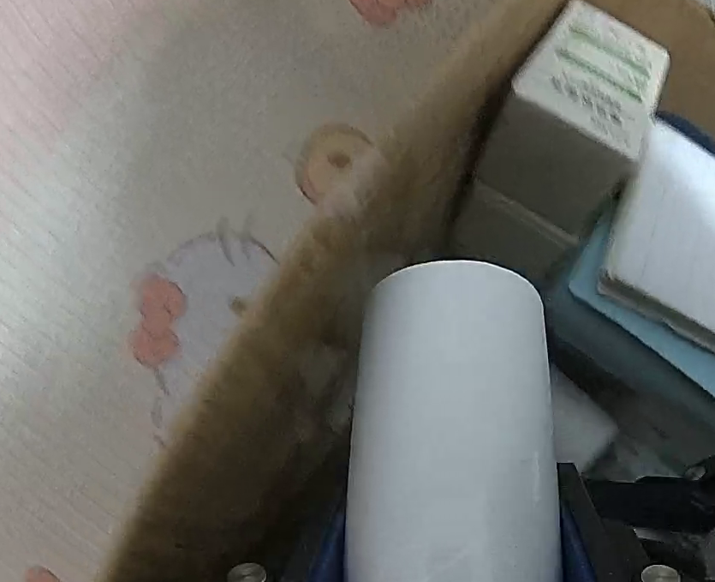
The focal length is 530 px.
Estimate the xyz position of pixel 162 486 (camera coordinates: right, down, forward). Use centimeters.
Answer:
(-3.6, 3.3, 8.6)

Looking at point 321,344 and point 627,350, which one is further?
point 627,350

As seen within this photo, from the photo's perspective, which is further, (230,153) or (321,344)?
(230,153)

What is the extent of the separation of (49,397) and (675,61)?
35.3cm

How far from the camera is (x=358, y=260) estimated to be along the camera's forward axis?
127 mm

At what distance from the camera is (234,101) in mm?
320

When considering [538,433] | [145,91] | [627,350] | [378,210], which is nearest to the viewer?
[538,433]

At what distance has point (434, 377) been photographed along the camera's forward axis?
10.1 cm

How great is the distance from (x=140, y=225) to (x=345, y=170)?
0.425 feet

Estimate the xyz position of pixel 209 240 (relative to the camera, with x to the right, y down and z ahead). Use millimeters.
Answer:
(-87, -30, 299)

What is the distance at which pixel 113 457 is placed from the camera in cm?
25.6

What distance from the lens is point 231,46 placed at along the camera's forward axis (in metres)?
0.319

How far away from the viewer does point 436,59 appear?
0.942ft

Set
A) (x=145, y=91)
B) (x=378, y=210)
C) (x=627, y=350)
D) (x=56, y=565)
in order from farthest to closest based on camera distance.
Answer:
(x=145, y=91) > (x=56, y=565) > (x=627, y=350) > (x=378, y=210)

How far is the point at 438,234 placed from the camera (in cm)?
20.2

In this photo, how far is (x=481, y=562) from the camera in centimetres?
8.1

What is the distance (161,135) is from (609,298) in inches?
10.71

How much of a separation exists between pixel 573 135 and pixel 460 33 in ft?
0.490

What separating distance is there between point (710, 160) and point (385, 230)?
0.450 ft

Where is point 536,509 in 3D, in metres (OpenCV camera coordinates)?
(0.032, 0.041, 0.088)

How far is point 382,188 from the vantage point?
115 mm

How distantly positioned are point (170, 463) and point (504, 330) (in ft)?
0.233

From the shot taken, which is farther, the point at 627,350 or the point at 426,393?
the point at 627,350
